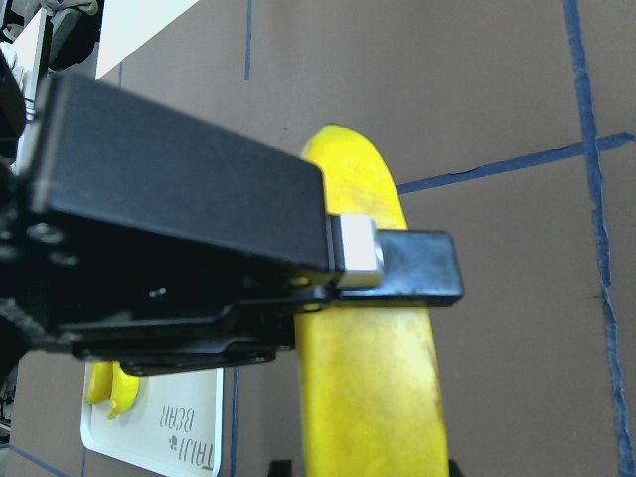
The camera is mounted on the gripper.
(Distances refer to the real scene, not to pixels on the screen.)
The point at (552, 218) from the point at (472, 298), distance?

Approximately 8.8 cm.

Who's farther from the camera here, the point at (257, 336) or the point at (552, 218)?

The point at (552, 218).

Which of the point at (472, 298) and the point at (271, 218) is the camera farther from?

The point at (472, 298).

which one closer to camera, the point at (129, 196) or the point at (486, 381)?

The point at (129, 196).

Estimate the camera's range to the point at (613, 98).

Approximately 33.4 cm.

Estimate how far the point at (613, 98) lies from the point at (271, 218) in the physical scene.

Approximately 33.6 cm.

